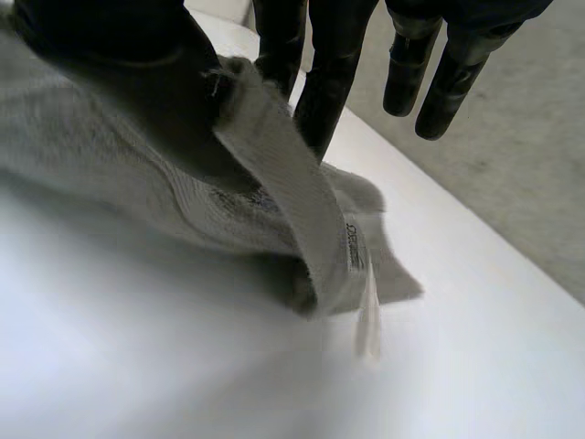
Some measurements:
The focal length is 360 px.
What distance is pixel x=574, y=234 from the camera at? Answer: 558mm.
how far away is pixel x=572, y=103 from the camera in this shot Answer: 541mm.
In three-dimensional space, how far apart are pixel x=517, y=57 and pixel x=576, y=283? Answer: 376mm.
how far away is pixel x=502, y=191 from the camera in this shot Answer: 624mm.
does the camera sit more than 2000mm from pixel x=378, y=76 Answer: No.
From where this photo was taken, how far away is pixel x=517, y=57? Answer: 583mm.
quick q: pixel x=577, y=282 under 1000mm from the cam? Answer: Yes.
